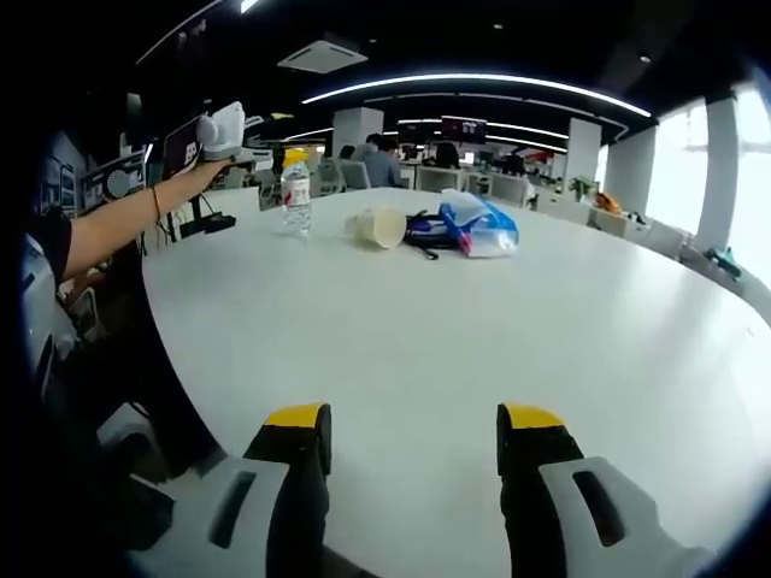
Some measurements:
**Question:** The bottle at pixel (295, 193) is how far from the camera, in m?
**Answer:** 0.444 meters

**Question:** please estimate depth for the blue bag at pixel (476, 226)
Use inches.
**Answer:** 15.3 inches

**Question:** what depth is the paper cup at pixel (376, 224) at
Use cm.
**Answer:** 39.2 centimeters

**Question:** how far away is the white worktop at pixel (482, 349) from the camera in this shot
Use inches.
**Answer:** 8.6 inches

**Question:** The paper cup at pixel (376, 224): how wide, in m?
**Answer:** 0.061 meters

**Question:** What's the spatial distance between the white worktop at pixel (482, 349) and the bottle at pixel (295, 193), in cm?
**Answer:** 44.0 centimeters

